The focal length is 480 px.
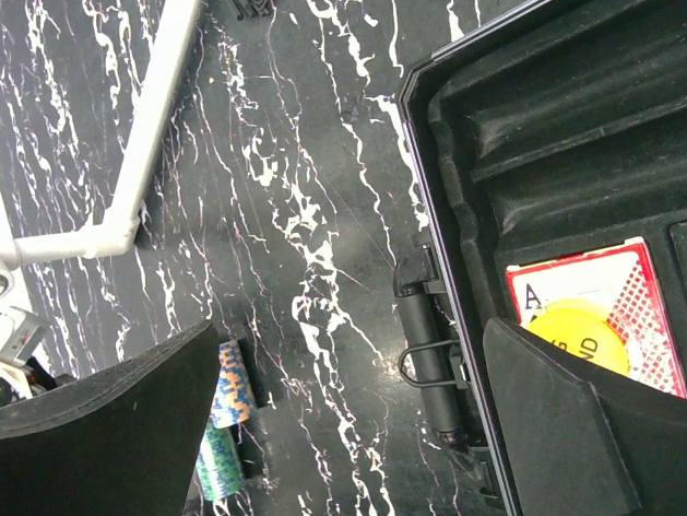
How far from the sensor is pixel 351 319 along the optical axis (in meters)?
0.350

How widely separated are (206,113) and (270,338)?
20.4 centimetres

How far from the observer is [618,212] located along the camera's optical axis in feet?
0.719

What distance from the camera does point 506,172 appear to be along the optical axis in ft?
0.808

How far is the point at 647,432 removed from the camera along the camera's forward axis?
0.209 ft

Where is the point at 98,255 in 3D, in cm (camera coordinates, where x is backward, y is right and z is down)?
(-49.1, -25.0, -0.3)

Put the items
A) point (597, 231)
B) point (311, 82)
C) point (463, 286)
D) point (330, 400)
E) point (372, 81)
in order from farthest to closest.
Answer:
point (330, 400), point (311, 82), point (372, 81), point (463, 286), point (597, 231)

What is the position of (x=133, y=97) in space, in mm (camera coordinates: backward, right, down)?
(-484, -211, -161)

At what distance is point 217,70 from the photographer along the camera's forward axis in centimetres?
40.1

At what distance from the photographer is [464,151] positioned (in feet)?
0.824

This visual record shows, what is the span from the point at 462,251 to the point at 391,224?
8.1 cm

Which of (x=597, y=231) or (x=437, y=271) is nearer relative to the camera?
(x=597, y=231)

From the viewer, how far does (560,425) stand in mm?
91

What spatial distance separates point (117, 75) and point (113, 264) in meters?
0.208

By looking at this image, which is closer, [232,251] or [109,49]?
[232,251]

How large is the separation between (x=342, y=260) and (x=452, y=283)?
0.402ft

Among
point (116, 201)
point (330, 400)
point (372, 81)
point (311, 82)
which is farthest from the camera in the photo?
point (116, 201)

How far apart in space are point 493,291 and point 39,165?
25.43 inches

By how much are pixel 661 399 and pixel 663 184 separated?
0.174 metres

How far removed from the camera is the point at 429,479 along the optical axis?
0.328 meters

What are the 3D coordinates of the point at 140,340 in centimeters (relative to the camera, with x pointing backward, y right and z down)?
(-54.9, -23.3, 9.5)

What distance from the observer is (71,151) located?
584 mm

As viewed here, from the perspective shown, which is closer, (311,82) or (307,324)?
(311,82)
